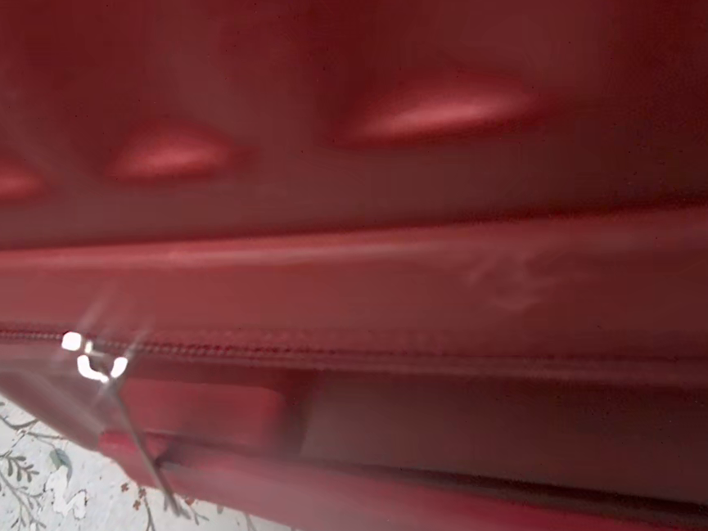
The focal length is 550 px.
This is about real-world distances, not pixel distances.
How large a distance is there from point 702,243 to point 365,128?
1.22 inches

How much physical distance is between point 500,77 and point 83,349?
7.9 cm

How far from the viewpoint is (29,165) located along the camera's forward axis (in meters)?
0.062

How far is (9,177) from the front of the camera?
64 mm

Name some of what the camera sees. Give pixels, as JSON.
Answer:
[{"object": "zippers", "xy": [442, 358]}]

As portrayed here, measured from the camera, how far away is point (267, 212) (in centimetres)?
6.4

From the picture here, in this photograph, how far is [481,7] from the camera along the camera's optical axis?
4.8 cm

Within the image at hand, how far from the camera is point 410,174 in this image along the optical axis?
0.059 m

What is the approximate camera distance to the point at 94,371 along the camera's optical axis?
3.76 inches

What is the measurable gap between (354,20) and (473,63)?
1.0cm

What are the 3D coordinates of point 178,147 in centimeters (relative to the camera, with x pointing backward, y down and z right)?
(-5.8, -1.2, -1.9)

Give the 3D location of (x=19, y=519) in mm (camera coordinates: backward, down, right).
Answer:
(-209, 106, -149)

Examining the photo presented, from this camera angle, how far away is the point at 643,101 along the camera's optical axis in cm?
5.3

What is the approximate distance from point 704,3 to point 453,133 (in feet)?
0.057

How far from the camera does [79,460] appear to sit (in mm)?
220
